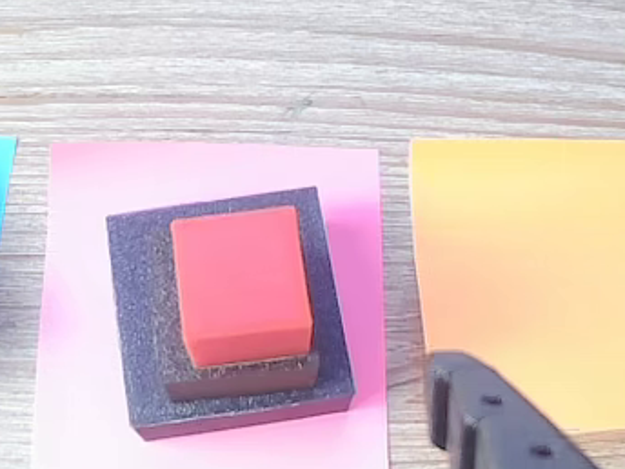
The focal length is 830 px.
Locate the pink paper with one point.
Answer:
[77, 279]

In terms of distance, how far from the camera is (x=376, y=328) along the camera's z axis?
0.834 feet

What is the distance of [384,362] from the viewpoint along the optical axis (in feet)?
0.819

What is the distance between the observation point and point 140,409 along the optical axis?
0.724 ft

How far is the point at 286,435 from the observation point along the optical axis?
0.240 meters

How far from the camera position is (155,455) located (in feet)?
0.780

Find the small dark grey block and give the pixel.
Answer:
(240, 375)

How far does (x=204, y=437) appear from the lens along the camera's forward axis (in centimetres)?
23.8
